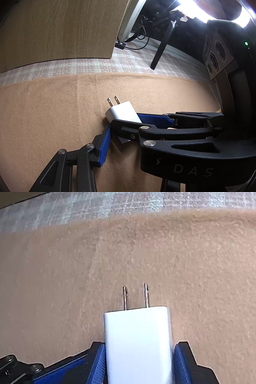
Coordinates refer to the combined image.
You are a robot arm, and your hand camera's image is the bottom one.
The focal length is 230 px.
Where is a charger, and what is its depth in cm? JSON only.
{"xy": [137, 355], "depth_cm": 11.3}
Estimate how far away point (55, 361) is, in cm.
17.5
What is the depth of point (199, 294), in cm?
14.4
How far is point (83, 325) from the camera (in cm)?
17.5
